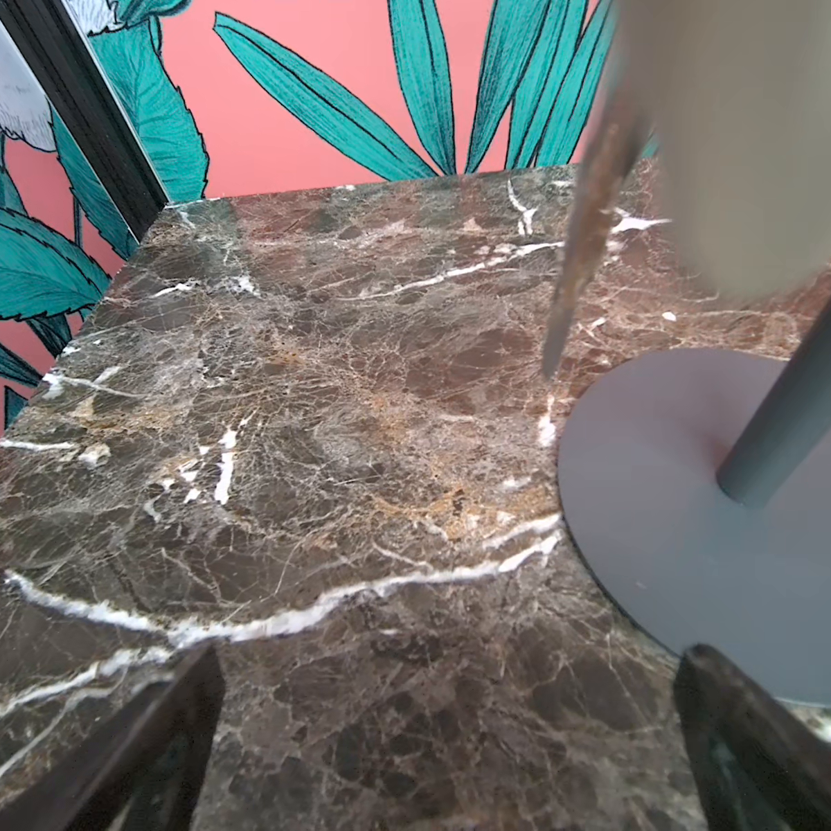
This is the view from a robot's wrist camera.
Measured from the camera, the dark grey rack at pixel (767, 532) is 167 mm away.
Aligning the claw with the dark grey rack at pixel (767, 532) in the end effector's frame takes 117 mm right and 26 mm down.
